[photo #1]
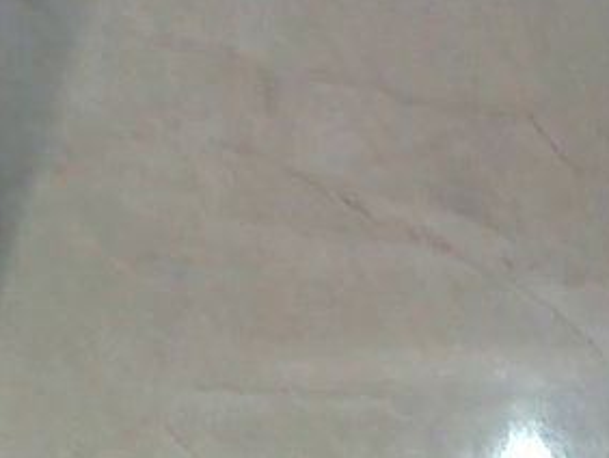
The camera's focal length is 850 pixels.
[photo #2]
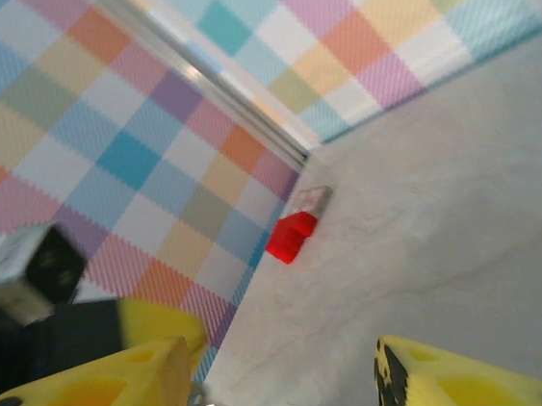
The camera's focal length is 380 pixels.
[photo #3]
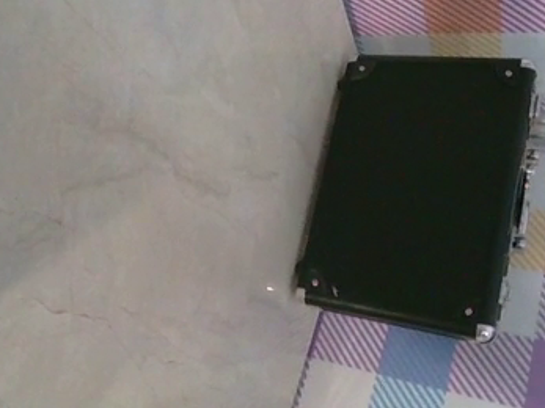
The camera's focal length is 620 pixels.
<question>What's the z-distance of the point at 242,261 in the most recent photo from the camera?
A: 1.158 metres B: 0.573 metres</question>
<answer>B</answer>
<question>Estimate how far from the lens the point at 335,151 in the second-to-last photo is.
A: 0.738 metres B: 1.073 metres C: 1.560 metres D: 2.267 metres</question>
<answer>A</answer>
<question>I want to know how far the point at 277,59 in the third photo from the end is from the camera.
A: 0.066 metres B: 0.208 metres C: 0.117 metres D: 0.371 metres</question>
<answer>B</answer>
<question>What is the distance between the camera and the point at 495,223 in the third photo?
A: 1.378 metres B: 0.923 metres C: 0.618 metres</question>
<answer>C</answer>
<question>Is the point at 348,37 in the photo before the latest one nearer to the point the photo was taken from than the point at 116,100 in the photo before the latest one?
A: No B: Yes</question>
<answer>B</answer>
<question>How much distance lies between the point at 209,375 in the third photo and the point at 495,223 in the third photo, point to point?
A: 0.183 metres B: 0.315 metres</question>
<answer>B</answer>
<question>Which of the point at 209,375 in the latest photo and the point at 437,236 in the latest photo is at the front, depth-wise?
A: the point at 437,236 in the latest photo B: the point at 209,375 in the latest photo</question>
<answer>B</answer>
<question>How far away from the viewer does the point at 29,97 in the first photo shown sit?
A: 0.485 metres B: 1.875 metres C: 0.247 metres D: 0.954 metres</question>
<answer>C</answer>
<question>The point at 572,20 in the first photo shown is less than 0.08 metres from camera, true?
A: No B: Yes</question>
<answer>A</answer>
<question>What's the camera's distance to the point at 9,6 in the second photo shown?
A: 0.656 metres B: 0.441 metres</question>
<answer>A</answer>
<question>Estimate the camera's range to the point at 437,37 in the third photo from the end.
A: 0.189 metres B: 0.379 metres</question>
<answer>A</answer>
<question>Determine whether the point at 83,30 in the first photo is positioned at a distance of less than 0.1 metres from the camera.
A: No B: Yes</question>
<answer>A</answer>
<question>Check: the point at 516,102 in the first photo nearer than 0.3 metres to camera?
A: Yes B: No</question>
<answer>A</answer>
